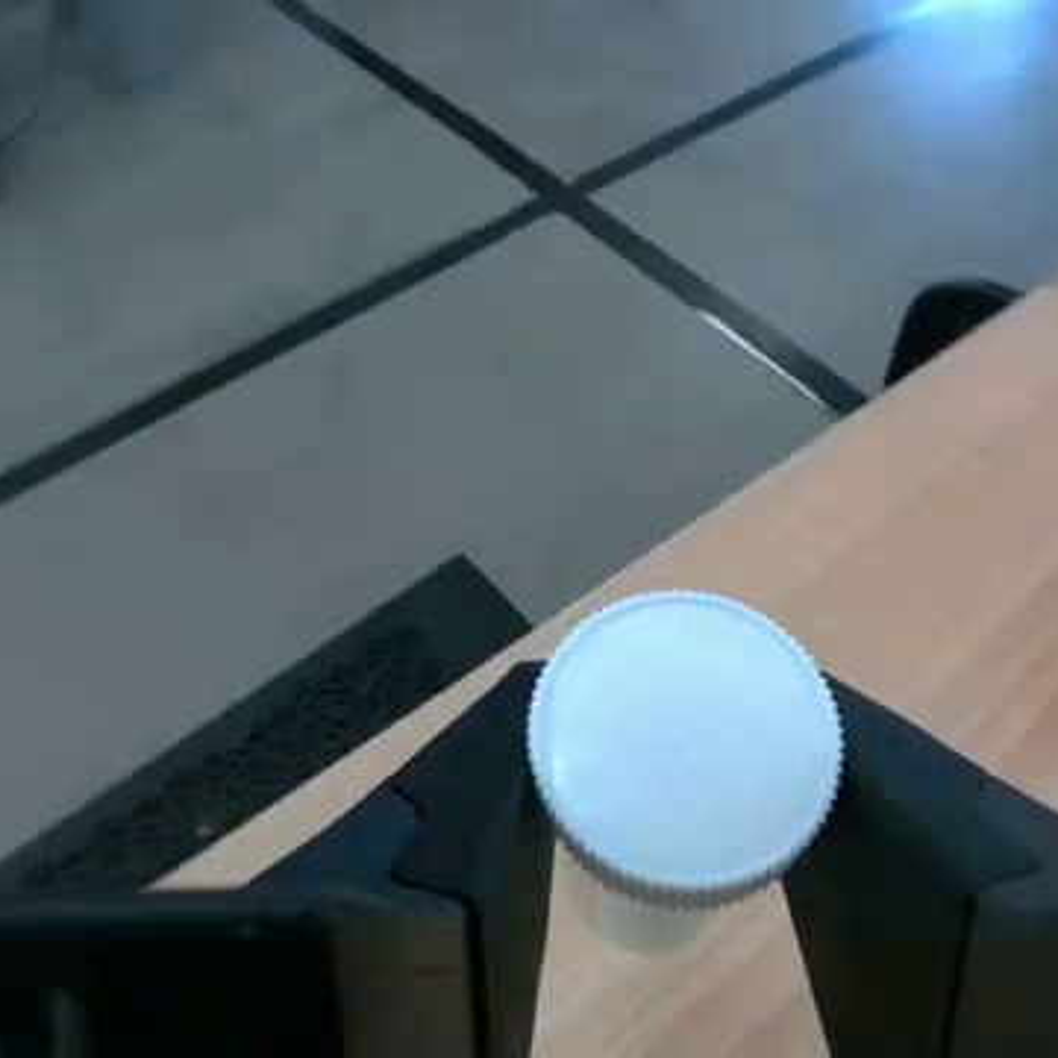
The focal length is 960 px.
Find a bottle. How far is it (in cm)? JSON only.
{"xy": [683, 771], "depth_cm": 6.9}
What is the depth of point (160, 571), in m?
1.467
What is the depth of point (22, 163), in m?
2.250
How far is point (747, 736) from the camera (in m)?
0.070
